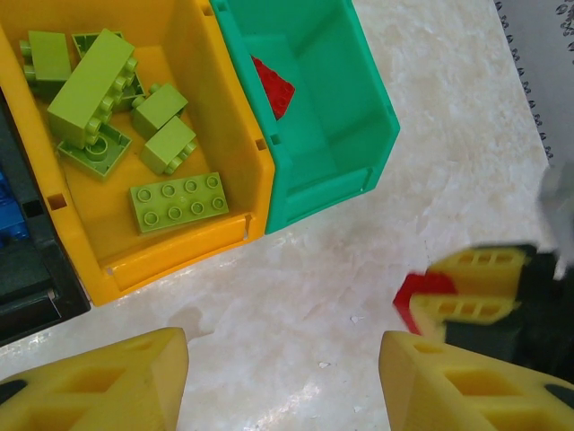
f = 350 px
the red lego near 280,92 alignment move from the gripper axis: left 0.1 in; up 1.5 in
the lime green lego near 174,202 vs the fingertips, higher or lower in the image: higher
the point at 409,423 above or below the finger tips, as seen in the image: below
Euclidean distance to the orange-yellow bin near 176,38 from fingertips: 9.3 in
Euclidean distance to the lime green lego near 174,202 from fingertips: 6.9 in
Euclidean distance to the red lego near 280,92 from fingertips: 9.7 in
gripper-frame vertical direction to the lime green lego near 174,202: down
